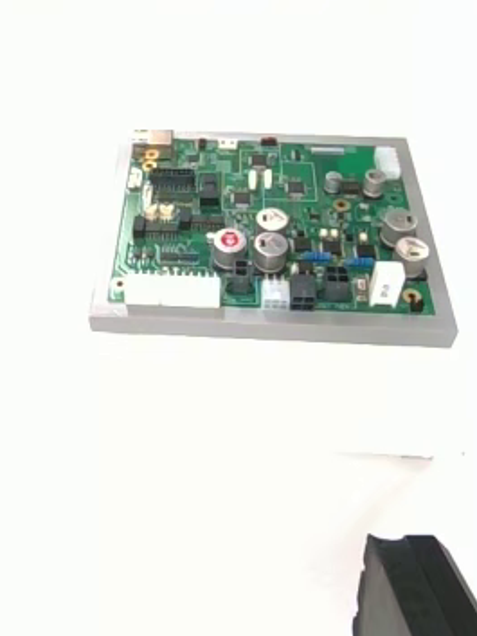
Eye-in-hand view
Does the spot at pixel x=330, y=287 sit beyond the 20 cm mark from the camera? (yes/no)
Yes.

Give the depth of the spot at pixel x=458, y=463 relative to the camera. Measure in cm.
Looking through the camera, the spot at pixel x=458, y=463 is about 50.3 cm away.

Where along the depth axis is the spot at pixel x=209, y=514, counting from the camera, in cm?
The camera sees the spot at pixel x=209, y=514 at a depth of 46.9 cm.

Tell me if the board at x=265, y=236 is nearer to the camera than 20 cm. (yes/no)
No.

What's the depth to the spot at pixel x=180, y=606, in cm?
In this image, the depth of the spot at pixel x=180, y=606 is roughly 43.4 cm.

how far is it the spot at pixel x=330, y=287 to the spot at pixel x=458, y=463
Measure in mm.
The spot at pixel x=330, y=287 and the spot at pixel x=458, y=463 sit about 190 mm from each other.

